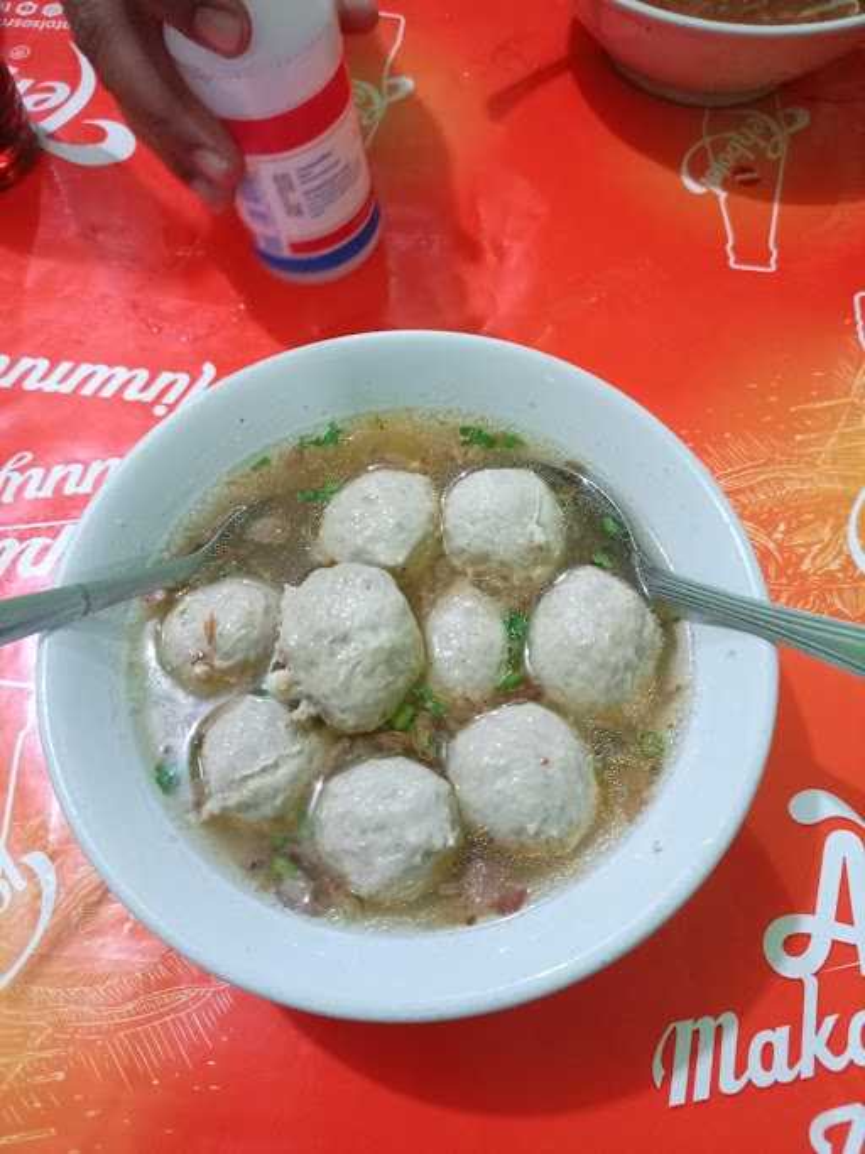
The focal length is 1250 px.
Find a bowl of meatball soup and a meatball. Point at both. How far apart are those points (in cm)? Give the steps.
Bowl of meatball soup: at (404, 681), depth: about 31.2 cm
Meatball: at (350, 646), depth: about 30.4 cm
Offset across the image: about 1.6 cm
Depth offset = 31.2 - 30.4 = 0.8 cm
Total distance = sqrt(offset across the image^2 + depth offset^2) = sqrt(1.6^2 + 0.8^2) = 1.8 cm
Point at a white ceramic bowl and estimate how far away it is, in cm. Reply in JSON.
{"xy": [404, 957], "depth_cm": 28.4}
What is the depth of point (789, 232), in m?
0.43
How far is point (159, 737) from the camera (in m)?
0.32
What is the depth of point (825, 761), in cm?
34.6
